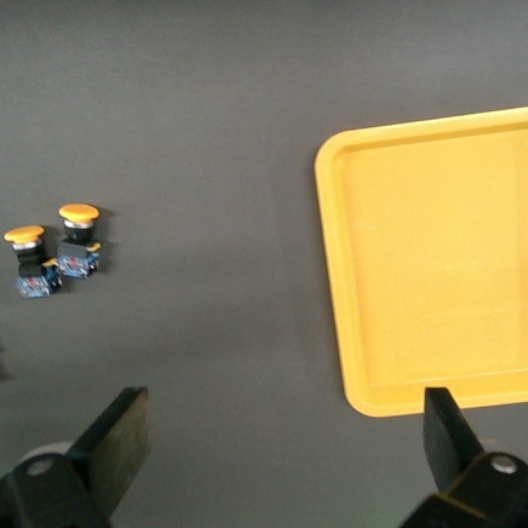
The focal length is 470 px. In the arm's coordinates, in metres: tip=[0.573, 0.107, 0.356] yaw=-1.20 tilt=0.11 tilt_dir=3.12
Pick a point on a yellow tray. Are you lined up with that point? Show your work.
Yellow tray: at (452, 213)
Where the gripper would land: (310, 219)
Gap right in the image ≈ 0.156 m
Gap up in the image ≈ 0.007 m
Image right, in the arm's axes = (cos(yaw), sin(yaw)) = (cos(-1.20), sin(-1.20)) = (0.362, -0.932)
Image up, in the arm's axes = (-sin(yaw), cos(yaw)) = (0.932, 0.362)
Move = gap right * image right + gap up * image up = 0.156 * (0.362, -0.932) + 0.007 * (0.932, 0.362) = (0.063, -0.143) m
Goal = tip + move = (0.573, 0.107) + (0.063, -0.143) = (0.636, -0.036) m
Distance to move = sqrt(0.063^2 + (-0.143)^2) = 0.156 m
Lined up (within 0.02 m)? 0.156 >= 0.02, so no
